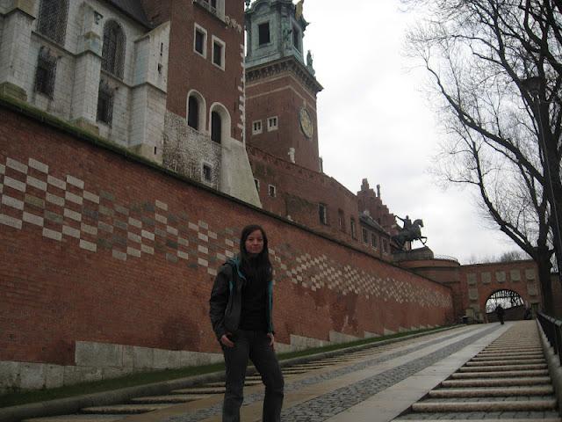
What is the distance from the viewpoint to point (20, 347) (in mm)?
8727

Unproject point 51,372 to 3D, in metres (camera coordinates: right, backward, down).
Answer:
(-3.83, -9.07, 2.68)

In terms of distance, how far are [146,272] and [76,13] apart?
14149 mm

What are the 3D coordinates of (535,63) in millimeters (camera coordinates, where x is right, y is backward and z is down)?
(6042, -12938, -3496)

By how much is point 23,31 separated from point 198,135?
882cm

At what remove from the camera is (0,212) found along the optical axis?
29.4 feet

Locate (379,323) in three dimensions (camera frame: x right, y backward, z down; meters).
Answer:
(4.36, -24.05, 4.95)

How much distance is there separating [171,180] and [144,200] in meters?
1.10

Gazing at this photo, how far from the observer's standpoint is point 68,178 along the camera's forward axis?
10344 millimetres

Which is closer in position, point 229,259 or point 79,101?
point 229,259

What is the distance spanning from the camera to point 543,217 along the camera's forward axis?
2006cm

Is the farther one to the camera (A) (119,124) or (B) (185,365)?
(A) (119,124)

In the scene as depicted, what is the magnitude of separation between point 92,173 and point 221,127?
16.7 metres

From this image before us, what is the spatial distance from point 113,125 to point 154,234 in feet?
37.8

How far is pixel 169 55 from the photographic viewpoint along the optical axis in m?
24.3

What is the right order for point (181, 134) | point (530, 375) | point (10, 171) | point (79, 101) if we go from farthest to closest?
point (181, 134) > point (79, 101) > point (10, 171) > point (530, 375)

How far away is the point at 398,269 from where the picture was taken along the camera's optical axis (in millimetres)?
28391

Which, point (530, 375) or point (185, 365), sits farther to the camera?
point (185, 365)

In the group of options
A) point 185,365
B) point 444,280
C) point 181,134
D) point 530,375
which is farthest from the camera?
point 444,280

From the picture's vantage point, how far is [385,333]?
2458cm

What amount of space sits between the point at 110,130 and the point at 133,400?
1592cm

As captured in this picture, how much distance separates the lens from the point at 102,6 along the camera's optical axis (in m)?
22.5

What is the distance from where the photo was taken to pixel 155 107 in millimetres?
23000
